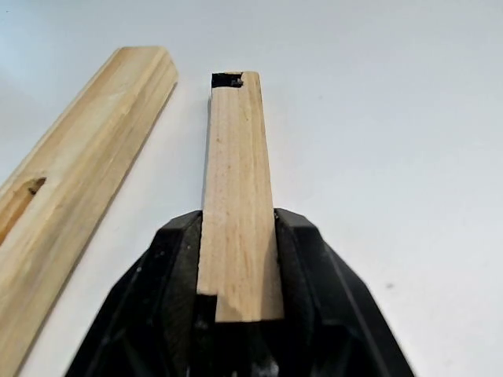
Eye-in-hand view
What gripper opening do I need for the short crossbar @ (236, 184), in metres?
I'd say 0.027m.
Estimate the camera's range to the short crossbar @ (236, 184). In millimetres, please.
Maybe 97mm.
